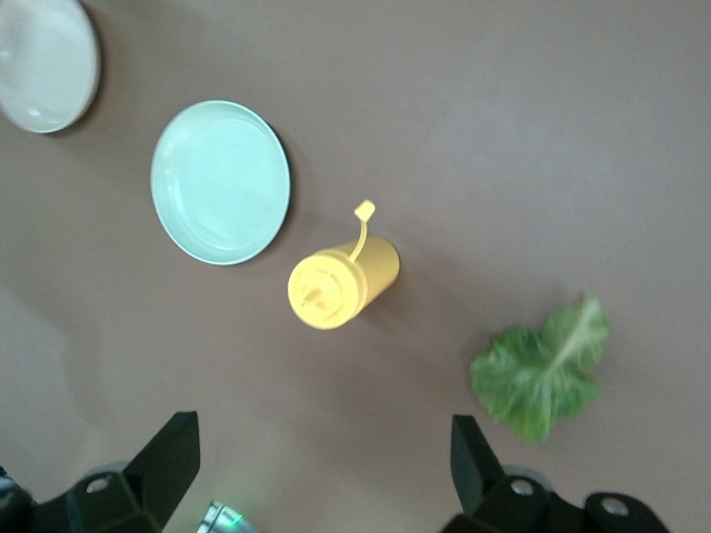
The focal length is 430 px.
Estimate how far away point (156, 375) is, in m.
0.633
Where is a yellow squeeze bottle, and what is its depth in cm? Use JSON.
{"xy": [341, 278], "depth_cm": 34.3}
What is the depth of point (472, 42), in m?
0.438
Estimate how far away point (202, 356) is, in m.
0.601
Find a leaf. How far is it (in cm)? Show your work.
Pixel: (531, 383)
Opposite edges: (487, 412), (607, 323)
Apparent size = sqrt((607 - 487)**2 + (412 - 323)**2) = 149 px
Actual size ~ 15.7 cm
Depth = focal length * actual size / apparent size = 430 * 15.7 / 149 = 45.3 cm
